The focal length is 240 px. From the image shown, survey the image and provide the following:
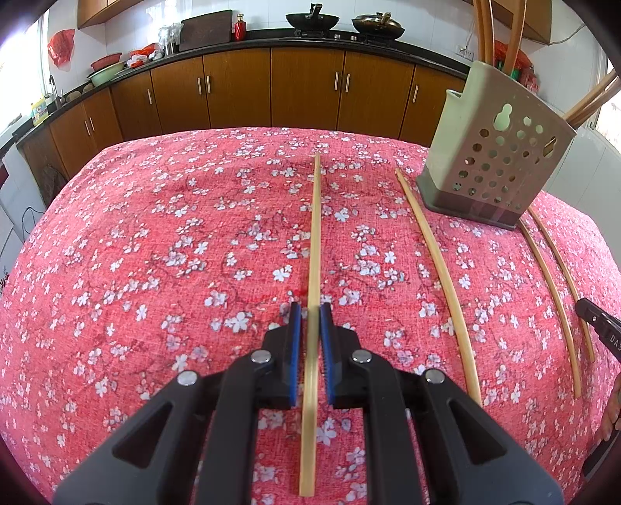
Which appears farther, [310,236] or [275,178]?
[275,178]

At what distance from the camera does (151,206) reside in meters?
0.18

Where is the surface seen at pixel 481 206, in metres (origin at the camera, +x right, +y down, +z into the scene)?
(0.167, -0.046, 0.184)

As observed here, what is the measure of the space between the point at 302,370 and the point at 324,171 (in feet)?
0.57

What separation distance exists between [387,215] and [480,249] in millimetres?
91

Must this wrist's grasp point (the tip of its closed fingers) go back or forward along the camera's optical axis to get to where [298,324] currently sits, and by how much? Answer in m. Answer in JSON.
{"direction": "back", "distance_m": 0.029}

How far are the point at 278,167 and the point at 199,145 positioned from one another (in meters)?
0.12

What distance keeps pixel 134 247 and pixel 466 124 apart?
27.0 cm

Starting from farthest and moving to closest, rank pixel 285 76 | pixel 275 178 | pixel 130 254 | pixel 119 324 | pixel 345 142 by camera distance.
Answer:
pixel 285 76, pixel 345 142, pixel 275 178, pixel 130 254, pixel 119 324

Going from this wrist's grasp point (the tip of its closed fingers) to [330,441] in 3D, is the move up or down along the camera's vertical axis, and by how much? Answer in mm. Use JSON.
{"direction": "down", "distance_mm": 54}

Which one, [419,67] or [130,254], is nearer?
[130,254]

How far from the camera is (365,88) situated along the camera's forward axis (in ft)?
3.37

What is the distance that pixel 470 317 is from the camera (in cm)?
12.9

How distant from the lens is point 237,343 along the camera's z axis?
0.12 meters

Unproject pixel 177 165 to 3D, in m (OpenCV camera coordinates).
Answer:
(-0.144, -0.097, 0.221)

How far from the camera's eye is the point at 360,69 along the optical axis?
0.94m

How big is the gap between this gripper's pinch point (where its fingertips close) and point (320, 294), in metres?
0.01

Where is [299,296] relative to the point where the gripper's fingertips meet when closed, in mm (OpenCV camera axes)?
(-5, -10, 5)

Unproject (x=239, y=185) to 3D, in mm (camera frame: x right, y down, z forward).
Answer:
(-61, -60, 198)

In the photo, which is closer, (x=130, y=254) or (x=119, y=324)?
(x=119, y=324)

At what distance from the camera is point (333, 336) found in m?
0.09

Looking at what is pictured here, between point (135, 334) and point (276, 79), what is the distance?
4.347 ft

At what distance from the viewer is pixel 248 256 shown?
0.15m

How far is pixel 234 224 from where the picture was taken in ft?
0.55

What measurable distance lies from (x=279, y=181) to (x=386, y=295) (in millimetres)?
132

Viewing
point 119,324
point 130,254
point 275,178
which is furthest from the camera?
point 275,178

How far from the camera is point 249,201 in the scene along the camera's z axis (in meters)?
0.19
